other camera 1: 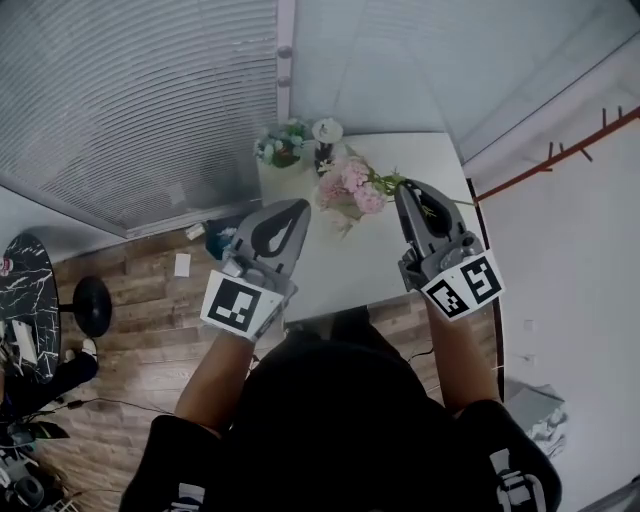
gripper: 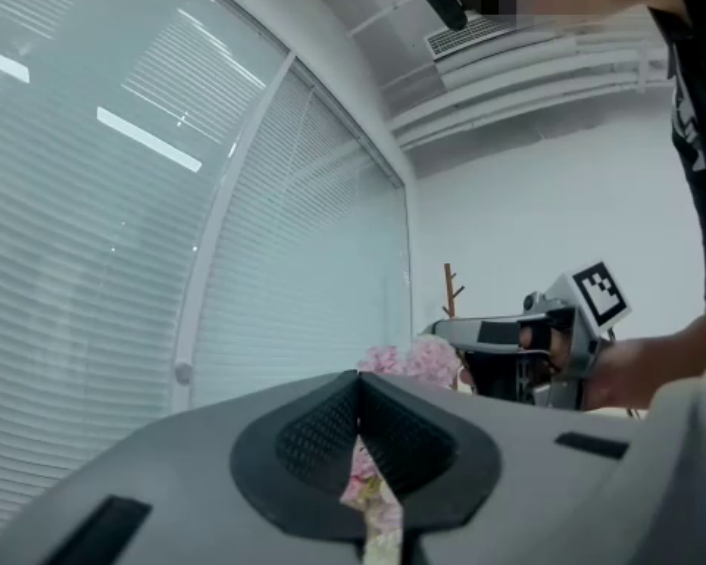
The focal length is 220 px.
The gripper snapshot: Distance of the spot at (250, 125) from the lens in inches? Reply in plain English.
In camera coordinates, the spot at (250, 125) has a depth of 20.4in.
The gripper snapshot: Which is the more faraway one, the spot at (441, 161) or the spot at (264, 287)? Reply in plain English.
Of the two, the spot at (441, 161) and the spot at (264, 287), the farther is the spot at (441, 161).
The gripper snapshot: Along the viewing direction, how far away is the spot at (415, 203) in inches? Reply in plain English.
The spot at (415, 203) appears at a camera distance of 64.1in.
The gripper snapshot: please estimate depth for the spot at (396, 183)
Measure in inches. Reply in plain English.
The z-distance from the camera to the spot at (396, 183) is 56.1in.
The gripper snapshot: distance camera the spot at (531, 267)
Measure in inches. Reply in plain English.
Measured from the camera, the spot at (531, 267) is 44.9in away.
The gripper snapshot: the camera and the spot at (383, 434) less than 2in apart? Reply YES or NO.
NO.
